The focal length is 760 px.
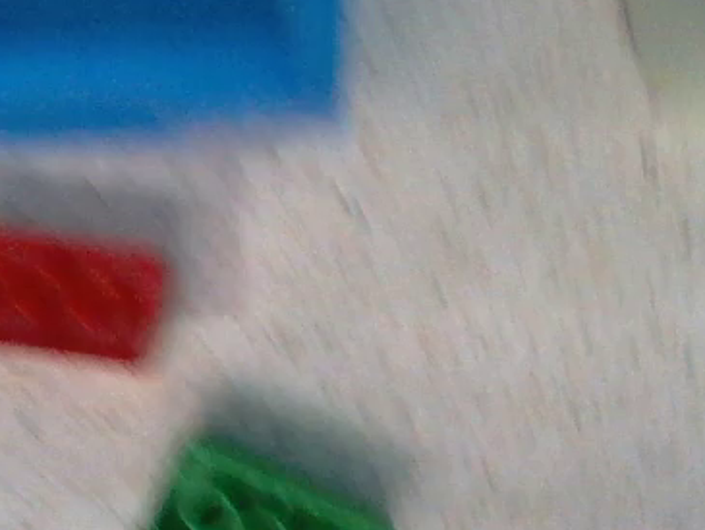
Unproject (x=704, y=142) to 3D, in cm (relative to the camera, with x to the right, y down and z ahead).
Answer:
(10.0, -3.5, 22.7)

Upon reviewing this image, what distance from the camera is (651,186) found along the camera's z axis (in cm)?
22.6

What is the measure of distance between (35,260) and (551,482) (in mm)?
157

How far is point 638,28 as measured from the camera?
220 millimetres

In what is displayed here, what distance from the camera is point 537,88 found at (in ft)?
0.739

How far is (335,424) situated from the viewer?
21.9 cm

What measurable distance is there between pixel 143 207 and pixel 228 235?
2.6cm

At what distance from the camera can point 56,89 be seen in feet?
0.529

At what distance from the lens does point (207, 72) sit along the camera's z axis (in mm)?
163

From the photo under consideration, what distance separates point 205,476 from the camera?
204 mm

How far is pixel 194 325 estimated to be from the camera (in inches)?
8.58

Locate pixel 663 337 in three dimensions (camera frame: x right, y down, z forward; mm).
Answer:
(89, 21, 224)

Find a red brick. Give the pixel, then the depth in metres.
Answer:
(45, 296), 0.194 metres

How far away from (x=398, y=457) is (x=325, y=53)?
4.60 inches

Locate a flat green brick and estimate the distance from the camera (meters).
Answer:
(271, 513), 0.199 meters

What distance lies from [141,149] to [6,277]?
2.12 inches
